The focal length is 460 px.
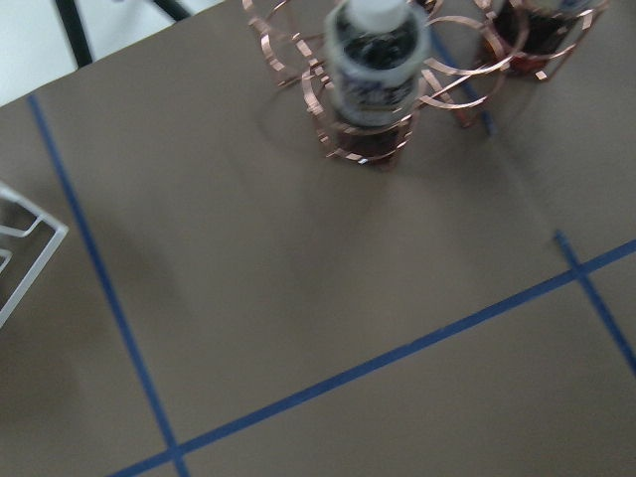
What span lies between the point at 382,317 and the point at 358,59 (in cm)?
22.4

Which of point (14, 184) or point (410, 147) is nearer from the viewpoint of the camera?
point (410, 147)

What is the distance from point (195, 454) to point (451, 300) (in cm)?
26.8

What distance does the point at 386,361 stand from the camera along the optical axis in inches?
16.21

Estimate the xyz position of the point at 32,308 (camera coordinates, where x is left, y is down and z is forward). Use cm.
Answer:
(27.7, 6.5, 44.6)

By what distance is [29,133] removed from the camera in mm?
474

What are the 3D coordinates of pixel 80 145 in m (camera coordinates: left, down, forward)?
(0.240, -0.097, 0.467)

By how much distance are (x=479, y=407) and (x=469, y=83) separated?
0.298 meters

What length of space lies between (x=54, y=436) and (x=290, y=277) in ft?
0.866

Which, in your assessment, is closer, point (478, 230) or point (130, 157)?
point (478, 230)

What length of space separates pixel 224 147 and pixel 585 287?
0.357 meters

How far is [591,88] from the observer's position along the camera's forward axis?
0.431m

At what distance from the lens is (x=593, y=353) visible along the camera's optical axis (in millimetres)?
397

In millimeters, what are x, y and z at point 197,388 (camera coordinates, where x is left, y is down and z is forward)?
(111, 134, 422)

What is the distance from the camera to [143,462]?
41.7 centimetres

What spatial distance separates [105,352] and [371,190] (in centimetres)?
29.2

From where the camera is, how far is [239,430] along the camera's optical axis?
0.414 m

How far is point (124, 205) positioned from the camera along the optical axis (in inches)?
17.86

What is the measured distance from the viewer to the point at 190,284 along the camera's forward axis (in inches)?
17.20

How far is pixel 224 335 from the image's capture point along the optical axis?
427 mm

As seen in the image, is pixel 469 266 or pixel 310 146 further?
pixel 310 146
